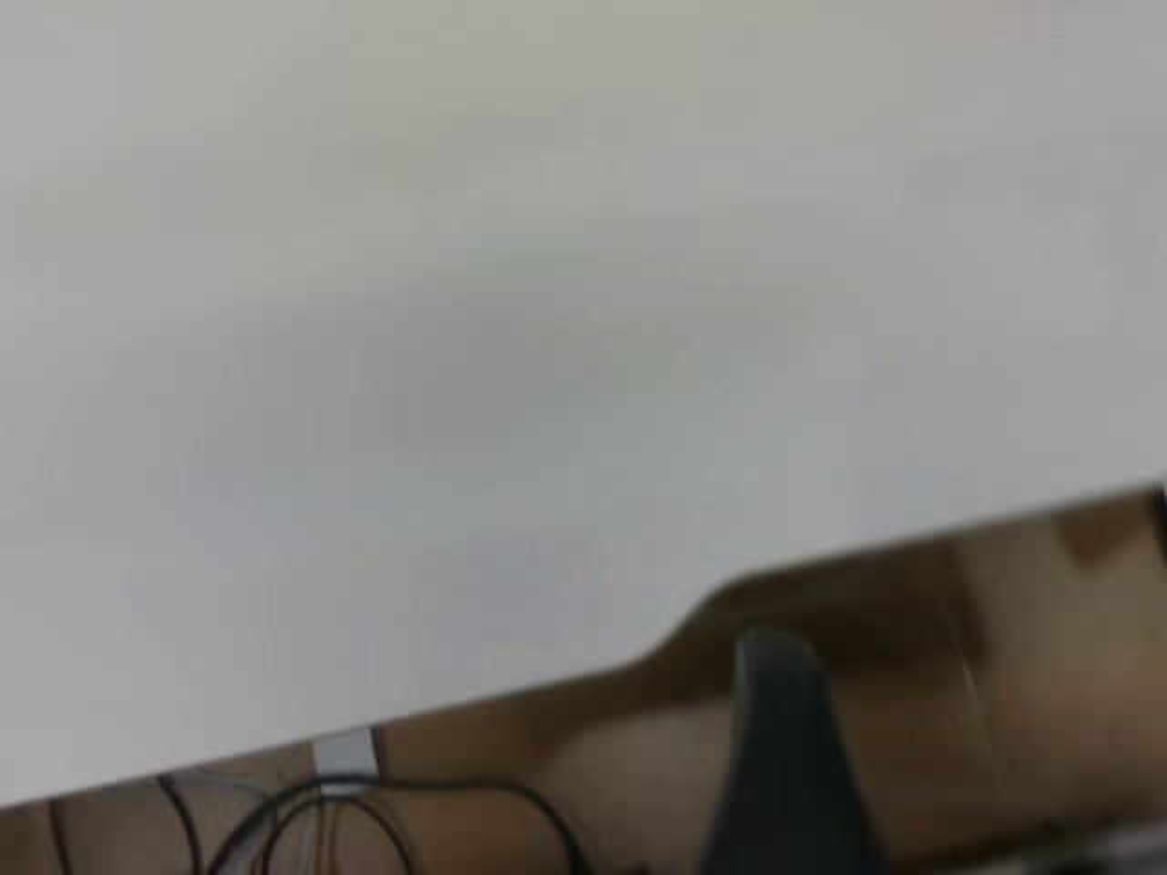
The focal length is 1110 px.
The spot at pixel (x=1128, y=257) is 0.0 cm above the tabletop.
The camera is 45.7 cm above the tabletop.
